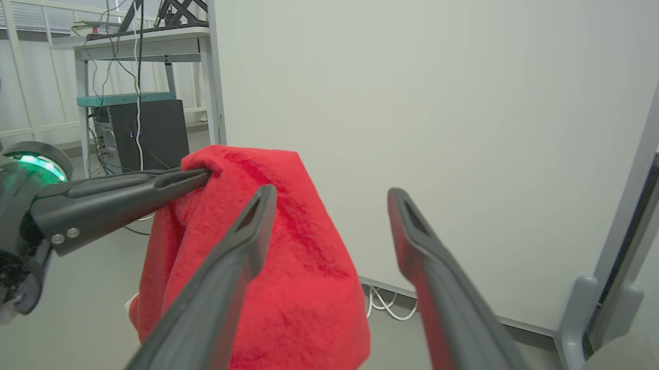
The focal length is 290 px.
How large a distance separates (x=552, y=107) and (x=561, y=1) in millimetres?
177

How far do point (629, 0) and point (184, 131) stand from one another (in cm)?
219.1

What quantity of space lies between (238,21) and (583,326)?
109.8cm

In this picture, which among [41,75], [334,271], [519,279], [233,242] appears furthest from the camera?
[41,75]

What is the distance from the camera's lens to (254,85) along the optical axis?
768mm

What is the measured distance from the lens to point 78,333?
0.714 meters

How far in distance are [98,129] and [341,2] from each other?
1727 millimetres

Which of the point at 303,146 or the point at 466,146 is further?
the point at 303,146

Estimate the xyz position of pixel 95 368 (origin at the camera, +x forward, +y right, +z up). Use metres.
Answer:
(0.627, -0.533, -0.419)

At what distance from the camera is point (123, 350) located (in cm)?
67.3

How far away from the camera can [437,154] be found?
62.0 cm

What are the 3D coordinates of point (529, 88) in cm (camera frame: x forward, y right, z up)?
(51.0, 37.1, 17.9)

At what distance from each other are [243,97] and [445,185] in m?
0.584

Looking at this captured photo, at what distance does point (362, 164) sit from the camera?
0.705 meters

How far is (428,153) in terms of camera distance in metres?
0.628

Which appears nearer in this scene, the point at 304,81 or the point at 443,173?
the point at 443,173

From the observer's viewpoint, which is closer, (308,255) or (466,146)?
(308,255)

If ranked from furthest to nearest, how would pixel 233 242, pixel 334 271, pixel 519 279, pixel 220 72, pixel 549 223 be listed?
pixel 220 72 → pixel 519 279 → pixel 549 223 → pixel 334 271 → pixel 233 242

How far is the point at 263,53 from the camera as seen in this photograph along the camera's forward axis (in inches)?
28.58

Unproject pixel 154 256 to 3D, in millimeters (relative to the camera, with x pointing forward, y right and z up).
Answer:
(154, -95, -39)

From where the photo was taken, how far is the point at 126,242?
112.5 cm

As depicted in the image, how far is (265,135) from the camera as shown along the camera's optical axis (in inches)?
31.74

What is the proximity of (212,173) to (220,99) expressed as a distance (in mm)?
765
